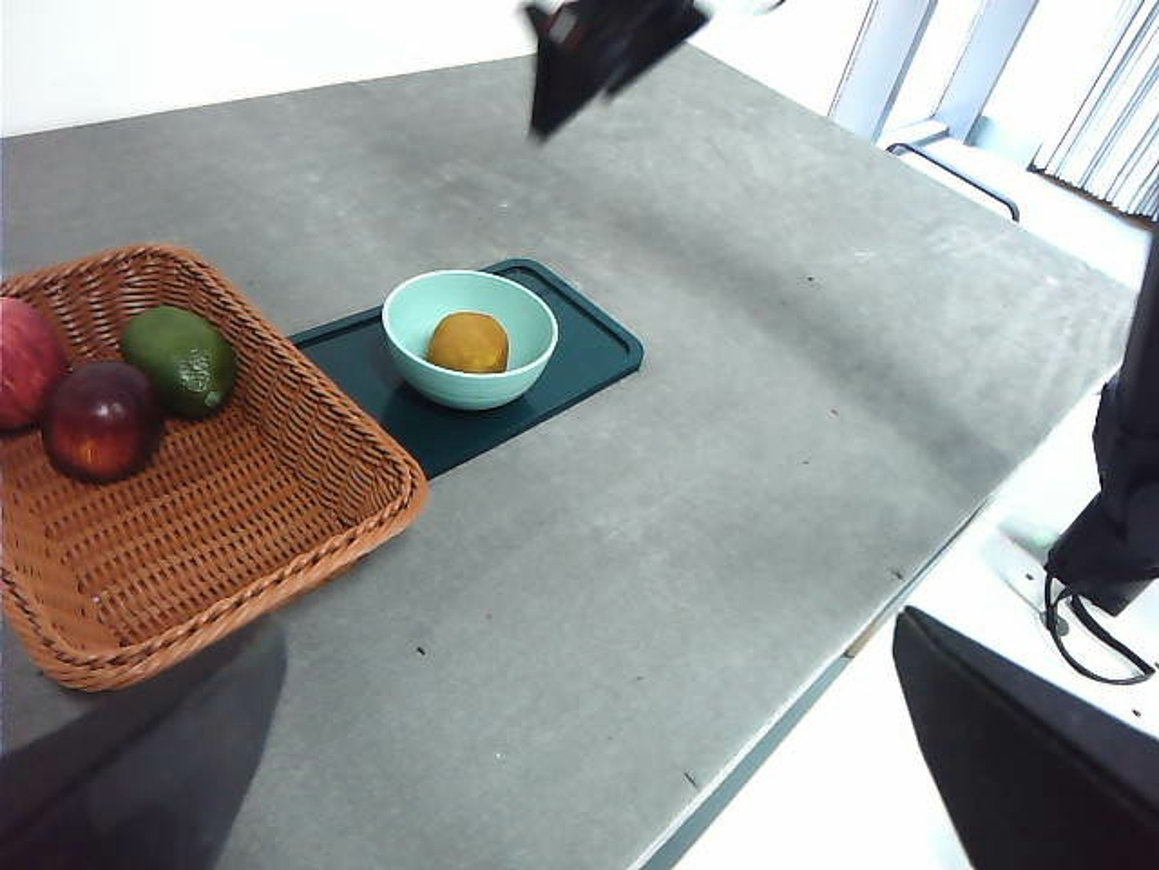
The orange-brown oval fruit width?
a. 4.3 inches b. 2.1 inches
b
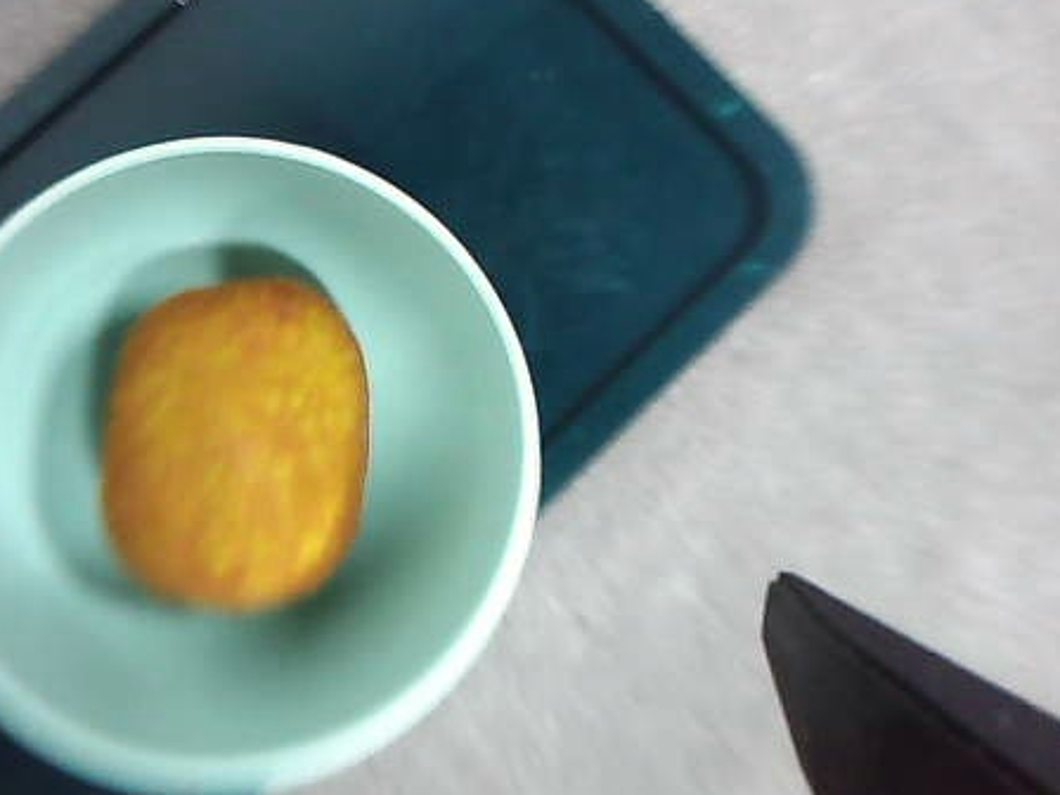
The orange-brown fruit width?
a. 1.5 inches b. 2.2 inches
b
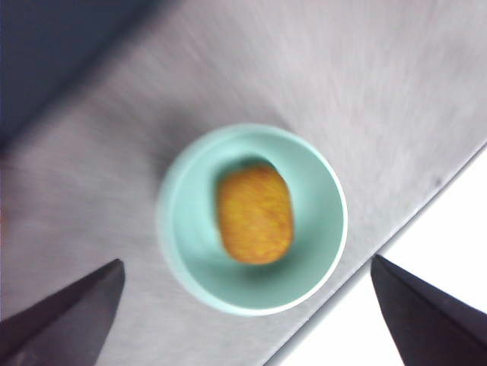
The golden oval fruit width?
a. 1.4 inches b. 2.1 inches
b
